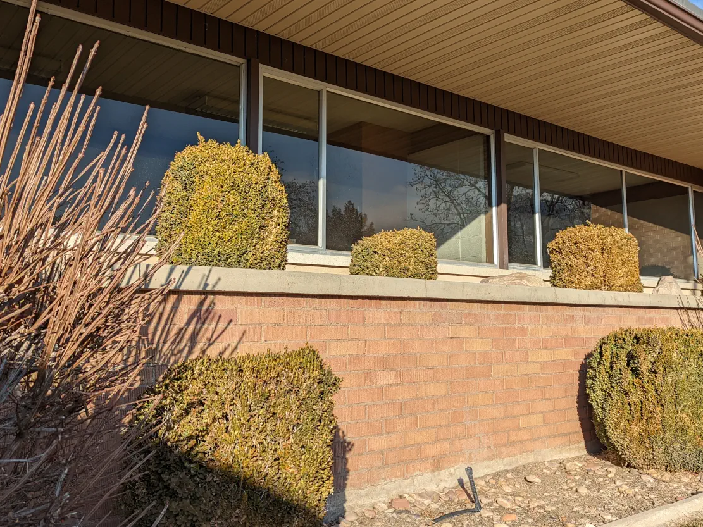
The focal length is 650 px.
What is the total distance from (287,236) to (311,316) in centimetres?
97

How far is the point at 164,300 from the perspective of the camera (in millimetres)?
3684

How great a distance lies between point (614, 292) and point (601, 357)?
51.7 inches

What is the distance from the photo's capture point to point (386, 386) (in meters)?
4.79

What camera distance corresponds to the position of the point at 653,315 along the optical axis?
732 centimetres

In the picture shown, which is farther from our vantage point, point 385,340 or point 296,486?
point 385,340

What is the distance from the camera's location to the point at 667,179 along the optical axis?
1177 cm

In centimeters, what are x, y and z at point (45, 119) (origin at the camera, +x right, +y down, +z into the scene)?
(-260, -123, 569)

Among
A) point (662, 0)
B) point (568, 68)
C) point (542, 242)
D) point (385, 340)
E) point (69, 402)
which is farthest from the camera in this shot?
point (542, 242)

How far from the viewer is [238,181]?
16.0ft

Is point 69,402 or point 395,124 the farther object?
point 395,124

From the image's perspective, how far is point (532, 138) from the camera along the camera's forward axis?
942cm

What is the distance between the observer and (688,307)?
7585 millimetres

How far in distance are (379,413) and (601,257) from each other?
4.24 meters

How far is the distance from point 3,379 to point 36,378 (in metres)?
0.10

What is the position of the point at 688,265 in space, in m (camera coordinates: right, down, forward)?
(6.40, 0.04, 12.16)

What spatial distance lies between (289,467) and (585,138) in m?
8.53

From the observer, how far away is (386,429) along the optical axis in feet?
15.6

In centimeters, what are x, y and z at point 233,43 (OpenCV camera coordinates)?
(-115, -216, 649)

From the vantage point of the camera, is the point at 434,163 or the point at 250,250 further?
the point at 434,163

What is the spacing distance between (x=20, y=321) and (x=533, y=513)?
3.70m

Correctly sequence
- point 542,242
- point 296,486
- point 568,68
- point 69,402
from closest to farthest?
point 69,402 → point 296,486 → point 568,68 → point 542,242

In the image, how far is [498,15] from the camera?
6.11 m
